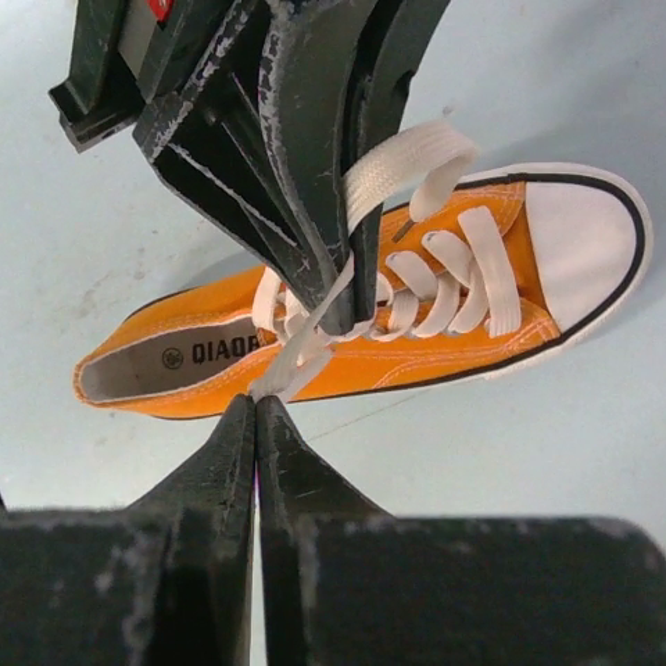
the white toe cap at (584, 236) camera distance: 0.23 metres.
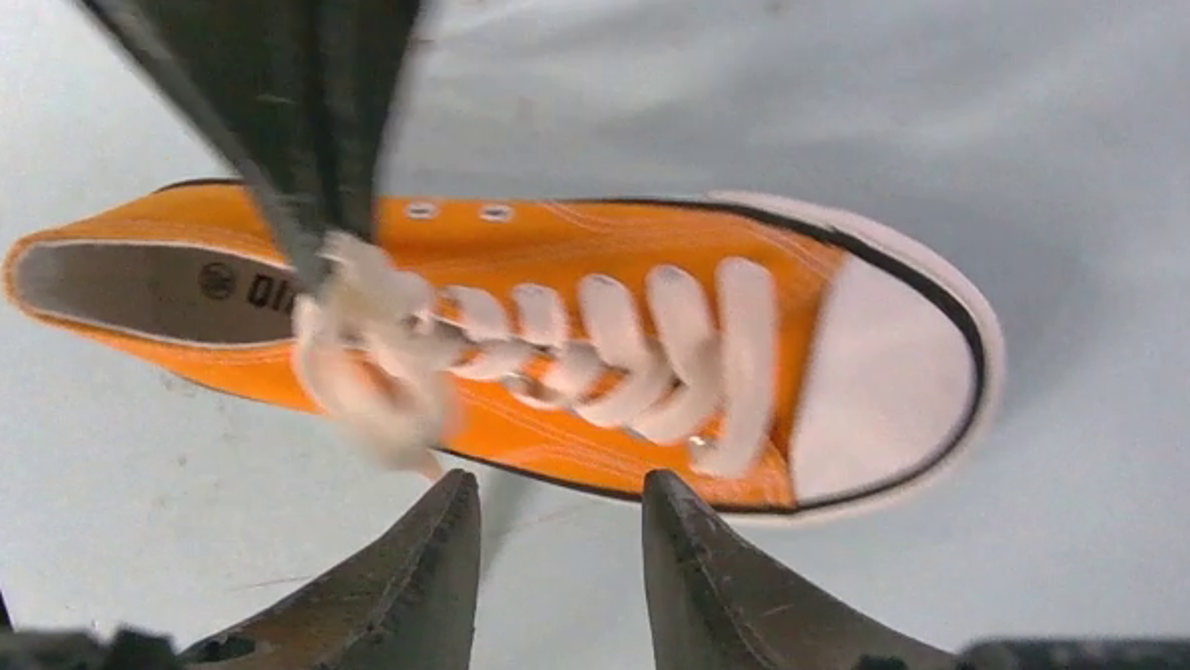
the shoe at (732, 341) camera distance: 0.20 metres.
